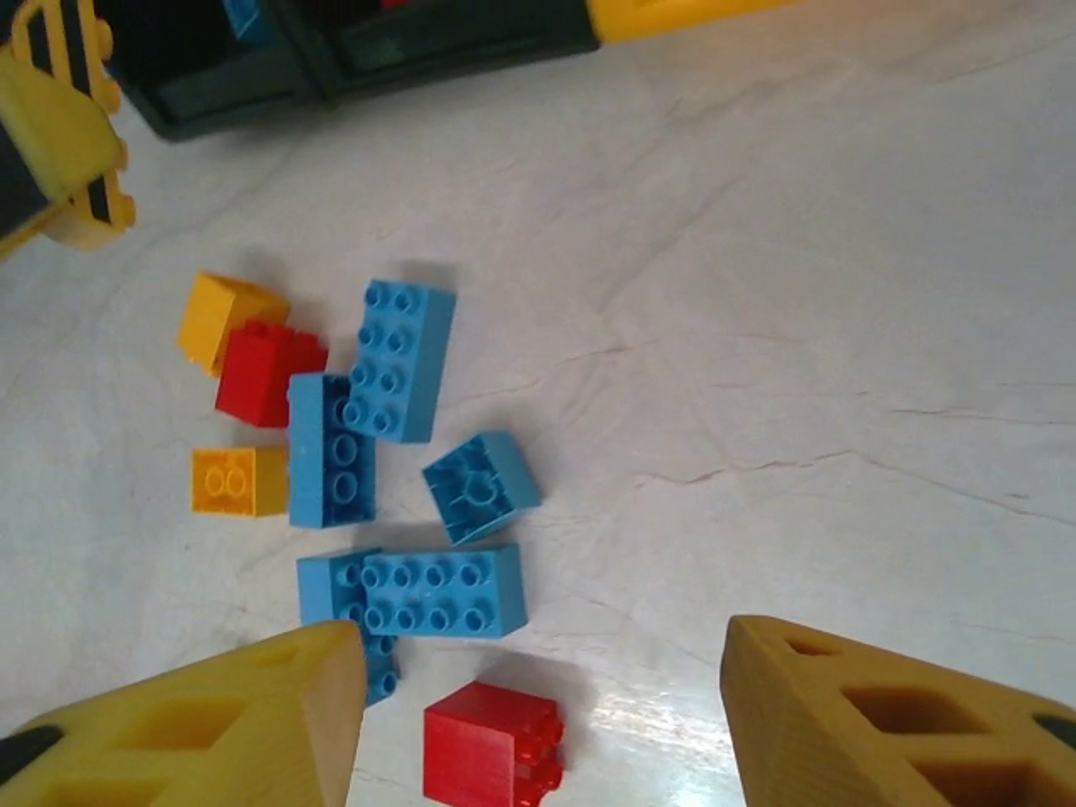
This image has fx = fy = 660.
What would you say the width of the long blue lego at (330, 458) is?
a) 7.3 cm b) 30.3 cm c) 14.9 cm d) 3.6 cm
d) 3.6 cm
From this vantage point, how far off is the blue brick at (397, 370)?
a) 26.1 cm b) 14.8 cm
a) 26.1 cm
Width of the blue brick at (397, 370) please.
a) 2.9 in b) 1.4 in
b) 1.4 in
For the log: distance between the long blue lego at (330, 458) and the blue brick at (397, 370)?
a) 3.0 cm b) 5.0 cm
b) 5.0 cm
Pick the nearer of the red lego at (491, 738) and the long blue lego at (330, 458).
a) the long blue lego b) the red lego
b) the red lego
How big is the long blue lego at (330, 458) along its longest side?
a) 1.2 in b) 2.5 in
b) 2.5 in
